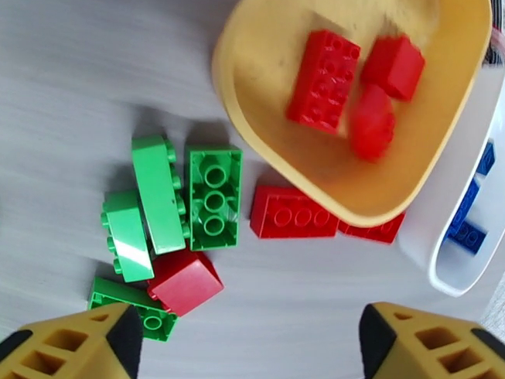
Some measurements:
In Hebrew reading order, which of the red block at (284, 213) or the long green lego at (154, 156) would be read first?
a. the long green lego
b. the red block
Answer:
b
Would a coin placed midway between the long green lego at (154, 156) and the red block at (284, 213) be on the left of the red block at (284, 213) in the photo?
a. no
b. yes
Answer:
b
